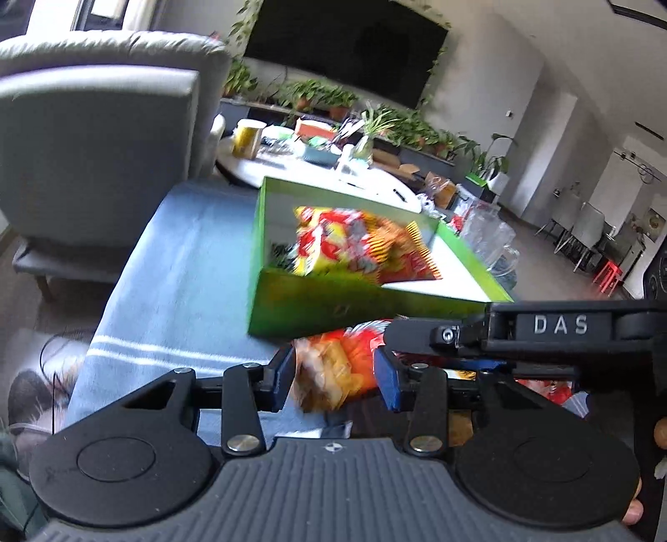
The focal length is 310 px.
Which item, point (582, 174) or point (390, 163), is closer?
point (390, 163)

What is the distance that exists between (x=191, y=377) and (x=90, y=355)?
137mm

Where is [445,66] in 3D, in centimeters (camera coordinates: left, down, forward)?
(-95.7, -180.8, 208.9)

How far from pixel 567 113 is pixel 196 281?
14.361 feet

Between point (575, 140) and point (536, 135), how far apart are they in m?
0.677

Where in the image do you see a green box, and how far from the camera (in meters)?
[334, 307], 0.223 meters

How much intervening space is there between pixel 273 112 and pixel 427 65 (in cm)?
134.4

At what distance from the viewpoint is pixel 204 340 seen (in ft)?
0.684

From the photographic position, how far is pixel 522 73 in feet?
7.318

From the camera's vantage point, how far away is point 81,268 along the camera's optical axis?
56.2 cm

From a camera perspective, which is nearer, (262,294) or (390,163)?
(262,294)

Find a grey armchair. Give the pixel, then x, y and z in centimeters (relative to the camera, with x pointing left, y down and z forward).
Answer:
(96, 150), at (36.7, -19.8, 35.1)

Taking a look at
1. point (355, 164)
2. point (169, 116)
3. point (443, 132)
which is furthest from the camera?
point (443, 132)

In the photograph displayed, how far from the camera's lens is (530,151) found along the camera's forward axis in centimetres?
312.2

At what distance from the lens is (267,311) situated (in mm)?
215

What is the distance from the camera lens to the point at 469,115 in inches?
96.80

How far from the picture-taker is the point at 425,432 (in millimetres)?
64

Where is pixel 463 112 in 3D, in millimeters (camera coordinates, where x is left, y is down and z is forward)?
(-1210, -1541, 2420)

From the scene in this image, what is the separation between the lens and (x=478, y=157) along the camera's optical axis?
2590 mm
